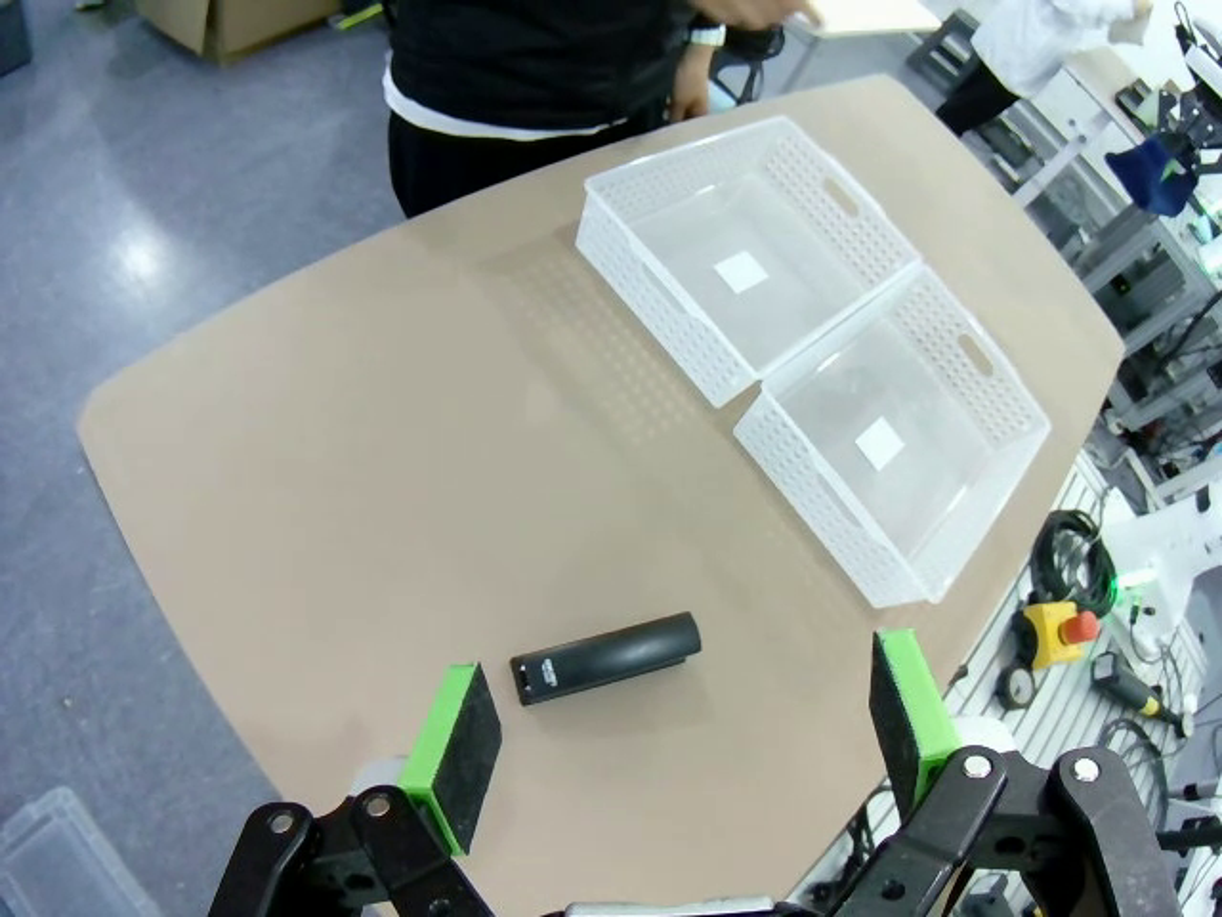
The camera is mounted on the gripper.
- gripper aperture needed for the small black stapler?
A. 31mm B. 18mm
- A. 31mm
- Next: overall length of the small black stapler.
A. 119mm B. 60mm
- A. 119mm
